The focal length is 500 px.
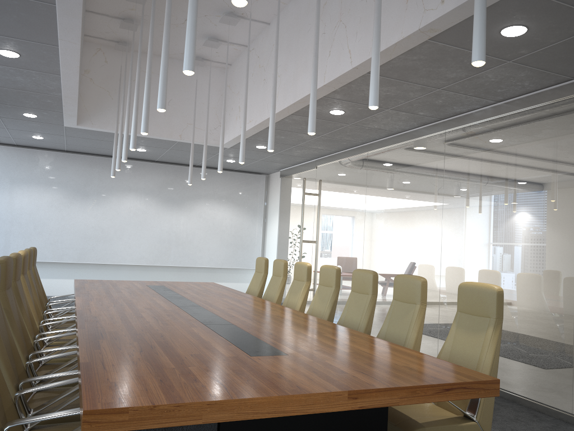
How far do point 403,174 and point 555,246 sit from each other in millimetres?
2906

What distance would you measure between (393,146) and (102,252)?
23.6 feet

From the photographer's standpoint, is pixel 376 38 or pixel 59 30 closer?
pixel 376 38

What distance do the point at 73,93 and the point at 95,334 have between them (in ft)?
13.7

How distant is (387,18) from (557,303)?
3.39m

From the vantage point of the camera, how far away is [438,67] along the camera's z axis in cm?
505

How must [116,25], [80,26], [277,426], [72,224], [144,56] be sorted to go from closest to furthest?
1. [277,426]
2. [80,26]
3. [116,25]
4. [144,56]
5. [72,224]

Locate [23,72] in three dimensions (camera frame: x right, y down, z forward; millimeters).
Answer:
(-3147, -1702, 5931)

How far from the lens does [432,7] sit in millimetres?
4033

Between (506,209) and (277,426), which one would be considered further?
(506,209)

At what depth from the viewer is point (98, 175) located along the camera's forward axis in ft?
37.8

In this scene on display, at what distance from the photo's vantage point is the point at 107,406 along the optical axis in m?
2.11

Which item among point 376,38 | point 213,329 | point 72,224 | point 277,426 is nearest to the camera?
point 277,426

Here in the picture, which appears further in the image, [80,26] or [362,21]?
[362,21]

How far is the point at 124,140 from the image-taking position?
21.9 ft

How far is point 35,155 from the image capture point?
11028 millimetres

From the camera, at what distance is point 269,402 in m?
2.37

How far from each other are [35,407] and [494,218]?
5183mm

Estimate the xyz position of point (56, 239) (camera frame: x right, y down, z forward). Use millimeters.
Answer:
(-5164, 533, 11130)

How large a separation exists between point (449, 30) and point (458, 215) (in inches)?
119

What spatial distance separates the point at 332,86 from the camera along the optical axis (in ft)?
18.9

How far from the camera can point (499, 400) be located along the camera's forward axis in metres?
5.65

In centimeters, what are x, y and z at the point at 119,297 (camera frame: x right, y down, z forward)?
(-199, 98, 591)
